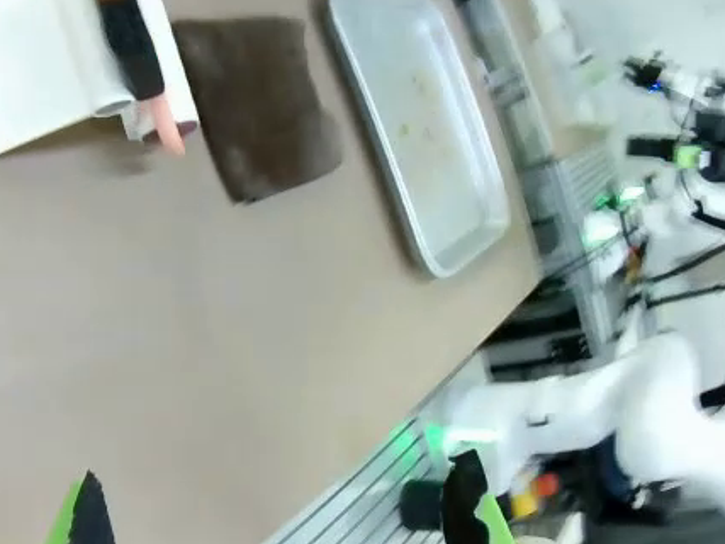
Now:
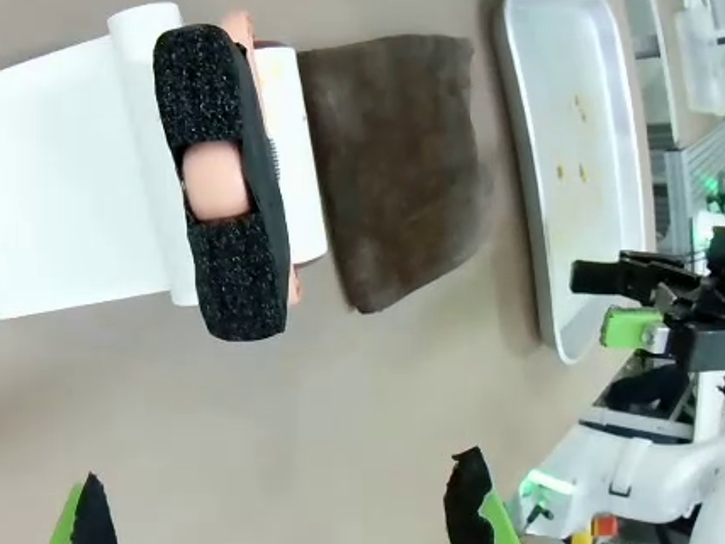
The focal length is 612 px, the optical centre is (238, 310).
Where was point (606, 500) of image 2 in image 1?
[528, 435]
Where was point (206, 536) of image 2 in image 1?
[136, 364]
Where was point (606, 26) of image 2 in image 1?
[436, 24]
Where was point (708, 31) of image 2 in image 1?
[569, 52]
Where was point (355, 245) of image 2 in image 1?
[228, 151]
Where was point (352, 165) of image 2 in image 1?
[217, 96]
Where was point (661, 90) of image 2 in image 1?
[531, 112]
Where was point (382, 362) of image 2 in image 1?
[267, 247]
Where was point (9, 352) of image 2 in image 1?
out of view
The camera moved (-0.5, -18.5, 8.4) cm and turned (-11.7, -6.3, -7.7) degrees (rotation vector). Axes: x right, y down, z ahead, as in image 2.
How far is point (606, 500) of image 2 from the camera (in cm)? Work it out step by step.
Match in image 1: (528, 435)
Lens distortion: too large to triangulate
Depth: about 71.6 cm
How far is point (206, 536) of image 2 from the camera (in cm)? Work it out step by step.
Match in image 1: (136, 364)
Lens distortion: too large to triangulate
Depth: about 33.6 cm
